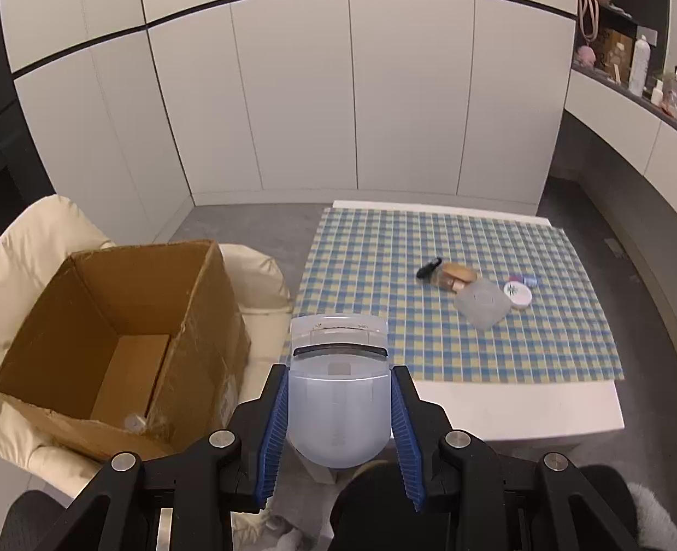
Given the point at (x=519, y=407) and the point at (x=392, y=402), return the one closer to the camera. -> the point at (x=392, y=402)
Which is the more faraway one, the point at (x=578, y=427) or the point at (x=510, y=149)? -> the point at (x=510, y=149)
what depth is the point at (x=394, y=174) at -> around 145.4 cm
Please compare the point at (x=183, y=107) and the point at (x=136, y=80) and say which is nearer to the camera. -> the point at (x=136, y=80)
Find the real distance, not the image one, between the point at (x=394, y=174) and the point at (x=392, y=402). -> around 145.8 cm
